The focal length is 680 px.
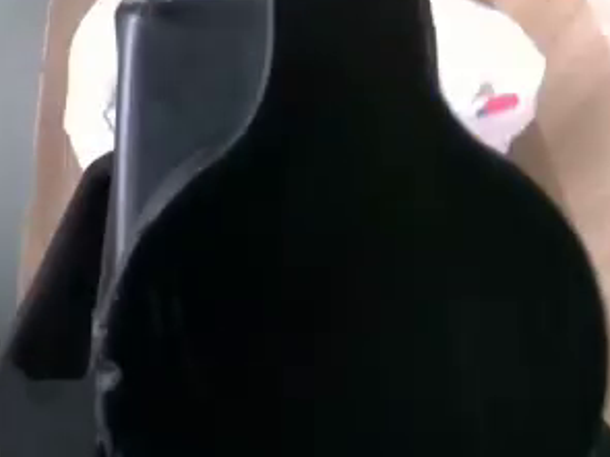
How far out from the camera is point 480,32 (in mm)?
515

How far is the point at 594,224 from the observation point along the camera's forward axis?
613 mm

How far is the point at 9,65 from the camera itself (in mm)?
1384

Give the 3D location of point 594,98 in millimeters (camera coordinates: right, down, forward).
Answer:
(242, -113, 626)

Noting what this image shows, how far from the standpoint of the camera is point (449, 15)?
531 mm

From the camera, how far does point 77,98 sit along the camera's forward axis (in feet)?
1.512

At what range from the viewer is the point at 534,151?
2.212 feet

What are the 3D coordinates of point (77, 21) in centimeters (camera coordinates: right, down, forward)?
(-20.6, -18.9, 58.0)

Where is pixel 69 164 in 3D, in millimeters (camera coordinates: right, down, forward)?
(-186, -51, 507)

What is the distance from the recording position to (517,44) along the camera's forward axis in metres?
0.499

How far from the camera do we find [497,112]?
0.492 m

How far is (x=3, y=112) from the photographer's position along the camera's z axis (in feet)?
4.341
